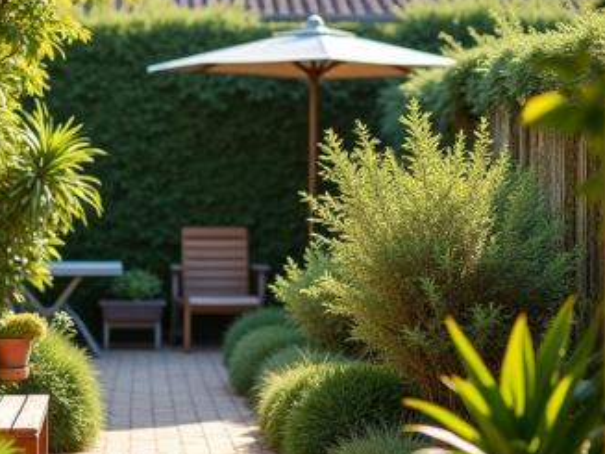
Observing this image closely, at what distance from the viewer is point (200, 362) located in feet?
42.0

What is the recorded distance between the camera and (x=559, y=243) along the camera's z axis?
8251 mm

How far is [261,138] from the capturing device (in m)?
14.1

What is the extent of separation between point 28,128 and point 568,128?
5524 millimetres

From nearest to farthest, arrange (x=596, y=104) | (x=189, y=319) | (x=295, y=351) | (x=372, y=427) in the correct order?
(x=596, y=104) < (x=372, y=427) < (x=295, y=351) < (x=189, y=319)

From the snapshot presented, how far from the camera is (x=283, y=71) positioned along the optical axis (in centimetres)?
1230

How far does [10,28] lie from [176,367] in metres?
5.33

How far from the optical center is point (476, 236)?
762 cm

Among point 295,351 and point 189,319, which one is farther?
point 189,319

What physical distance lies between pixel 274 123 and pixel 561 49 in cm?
656

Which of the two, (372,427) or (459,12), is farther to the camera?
(459,12)

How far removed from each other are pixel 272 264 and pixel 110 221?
5.29 ft

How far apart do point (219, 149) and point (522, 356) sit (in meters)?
9.90

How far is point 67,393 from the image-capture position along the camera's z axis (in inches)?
334

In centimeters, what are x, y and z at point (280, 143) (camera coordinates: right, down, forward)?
(-22, -79, 1418)

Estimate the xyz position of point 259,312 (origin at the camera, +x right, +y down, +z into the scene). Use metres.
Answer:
(-0.36, 0.72, 12.48)

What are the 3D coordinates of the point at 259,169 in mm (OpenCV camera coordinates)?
(-408, -547, 14143)

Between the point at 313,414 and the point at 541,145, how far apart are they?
2.36 m

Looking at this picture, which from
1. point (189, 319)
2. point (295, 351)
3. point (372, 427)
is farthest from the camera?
point (189, 319)

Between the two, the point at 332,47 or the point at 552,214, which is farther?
the point at 332,47

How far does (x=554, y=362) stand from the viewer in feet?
14.4

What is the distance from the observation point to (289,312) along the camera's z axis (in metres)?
11.4

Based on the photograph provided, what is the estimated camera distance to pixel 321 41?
37.0 ft
